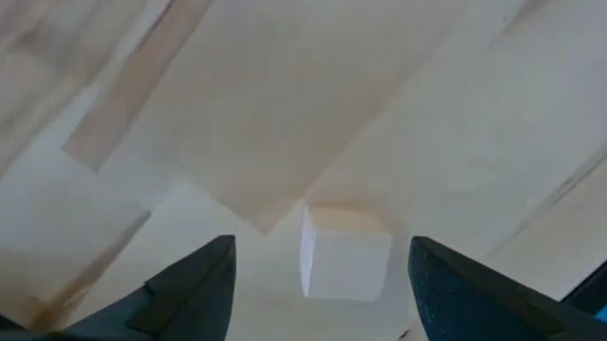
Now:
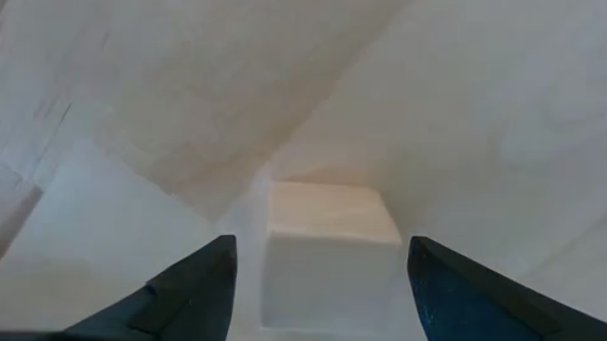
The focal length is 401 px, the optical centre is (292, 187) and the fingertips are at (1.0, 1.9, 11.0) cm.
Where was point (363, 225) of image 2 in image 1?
[367, 231]
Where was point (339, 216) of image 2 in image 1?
[356, 223]
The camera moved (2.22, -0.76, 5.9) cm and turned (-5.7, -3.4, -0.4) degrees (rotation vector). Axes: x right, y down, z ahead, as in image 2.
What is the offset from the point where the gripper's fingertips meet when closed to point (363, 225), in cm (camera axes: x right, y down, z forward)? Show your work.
Same point in image 1: (367, 231)
Lens distortion: small
Without the rotation = (367, 231) rotated by (5.7, 3.4, 0.4) degrees = (391, 192)
Disparity in y = 192 - 225 = -33 px
Pixels from centre = 192 - 187 = 5 px
Depth = (focal length * move down - pixels from centre * move ahead) / disparity = (401 * (-0.76) - 5 * 5.9) / (-33) = (-304.76 - 29.5) / (-33) = -334.26 / (-33) = 10.1 cm
Right of the camera = (x - centre x) * depth / focal length = (363 - 292) * 10.1 / 401 = 1.8 cm
Down from the camera = (y - centre y) * depth / focal length = (225 - 187) * 10.1 / 401 = 1.0 cm
Offset = (right, down, depth) - fingertips = (1.8, 1.0, 10.1) - (1.0, 1.9, 11.0) = (0.8, -0.9, -0.9) cm
If I closed now, would that point be between the fingertips? maybe
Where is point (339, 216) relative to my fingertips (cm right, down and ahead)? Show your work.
Same point in image 1: (356, 223)
Lens distortion: small
Without the rotation = (356, 223) rotated by (5.7, 3.4, 0.4) degrees = (380, 184)
Disparity in x = 380 - 339 = 41 px
Pixels from centre = 380 - 292 = 88 px
Depth = (focal length * move right - pixels from centre * move ahead) / disparity = (401 * 2.22 - 88 * 5.9) / 41 = (890.22 - 519.2) / 41 = 371.02 / 41 = 9.0 cm
Right of the camera = (x - centre x) * depth / focal length = (339 - 292) * 9.0 / 401 = 1.1 cm
Down from the camera = (y - centre y) * depth / focal length = (216 - 187) * 9.0 / 401 = 0.7 cm
Offset = (right, down, depth) - fingertips = (1.1, 0.7, 9.0) - (1.0, 1.9, 11.0) = (0.1, -1.2, -2.0) cm
If I closed now, would that point be between the fingertips? no
